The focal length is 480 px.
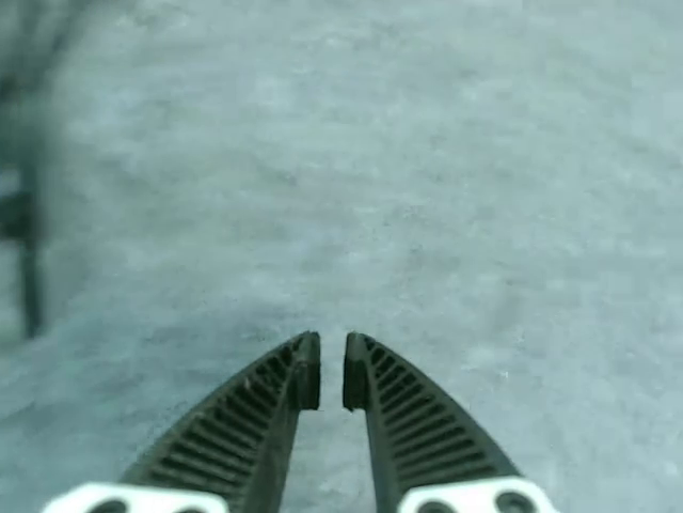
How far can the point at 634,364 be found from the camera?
151 mm

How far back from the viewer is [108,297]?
5.79 inches

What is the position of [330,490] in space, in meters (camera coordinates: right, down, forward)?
(-0.007, 0.066, 0.136)

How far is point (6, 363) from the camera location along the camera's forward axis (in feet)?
0.460

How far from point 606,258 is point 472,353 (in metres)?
0.056

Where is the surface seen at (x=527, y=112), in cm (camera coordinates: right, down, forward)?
(6.2, -5.1, 17.2)

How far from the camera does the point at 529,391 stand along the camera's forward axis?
0.483 feet

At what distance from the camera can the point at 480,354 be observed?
0.491 ft

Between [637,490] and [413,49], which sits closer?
[637,490]

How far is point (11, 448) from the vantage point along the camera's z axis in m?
0.134

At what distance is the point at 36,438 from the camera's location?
135 mm

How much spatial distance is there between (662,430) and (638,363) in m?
0.020

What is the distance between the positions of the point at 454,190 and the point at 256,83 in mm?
78

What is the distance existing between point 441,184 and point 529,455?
0.289 feet

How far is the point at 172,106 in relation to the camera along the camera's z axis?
6.43 inches

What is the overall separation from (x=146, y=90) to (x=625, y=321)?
0.176 meters

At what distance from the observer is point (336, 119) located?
166 millimetres

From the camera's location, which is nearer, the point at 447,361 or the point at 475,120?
the point at 447,361

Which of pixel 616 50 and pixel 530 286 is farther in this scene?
pixel 616 50

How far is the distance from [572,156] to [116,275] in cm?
15.6

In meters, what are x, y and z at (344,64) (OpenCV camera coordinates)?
(-0.003, -0.069, 0.172)
